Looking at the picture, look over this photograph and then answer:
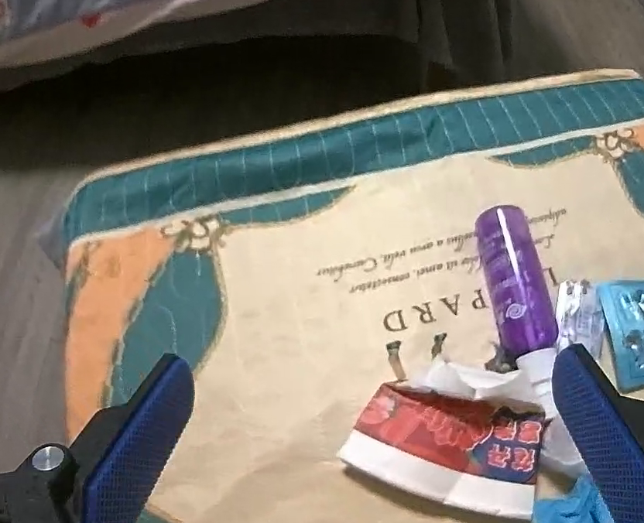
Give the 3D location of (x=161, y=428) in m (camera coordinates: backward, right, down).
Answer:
(-0.098, -0.036, 0.037)

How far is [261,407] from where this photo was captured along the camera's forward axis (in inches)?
9.94

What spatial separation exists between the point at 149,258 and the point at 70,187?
477 mm

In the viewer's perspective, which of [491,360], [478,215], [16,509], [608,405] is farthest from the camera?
[478,215]

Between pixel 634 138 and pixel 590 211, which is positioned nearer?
pixel 590 211

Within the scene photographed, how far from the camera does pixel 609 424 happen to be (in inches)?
3.10

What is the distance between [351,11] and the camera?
51.8cm

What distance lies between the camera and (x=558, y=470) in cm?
21.0

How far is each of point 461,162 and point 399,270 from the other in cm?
10.0

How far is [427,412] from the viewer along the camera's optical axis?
22.4 cm

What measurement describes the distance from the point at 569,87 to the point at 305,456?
358mm

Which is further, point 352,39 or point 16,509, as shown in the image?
point 352,39

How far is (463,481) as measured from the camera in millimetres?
206

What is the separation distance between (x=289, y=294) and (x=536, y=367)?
0.15m

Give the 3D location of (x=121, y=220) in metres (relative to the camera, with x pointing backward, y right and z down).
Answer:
(-0.327, -0.148, -0.028)

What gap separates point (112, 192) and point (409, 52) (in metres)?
0.60

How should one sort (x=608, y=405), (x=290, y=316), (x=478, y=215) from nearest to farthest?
(x=608, y=405), (x=290, y=316), (x=478, y=215)

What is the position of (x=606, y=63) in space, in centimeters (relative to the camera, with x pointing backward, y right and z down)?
(-72.8, 53.3, -37.3)

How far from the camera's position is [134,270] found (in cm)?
30.6

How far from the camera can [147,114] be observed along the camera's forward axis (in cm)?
74.1

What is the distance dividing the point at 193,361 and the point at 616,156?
0.34 meters

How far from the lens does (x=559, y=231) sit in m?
0.29

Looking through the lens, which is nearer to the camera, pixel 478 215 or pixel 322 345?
pixel 322 345
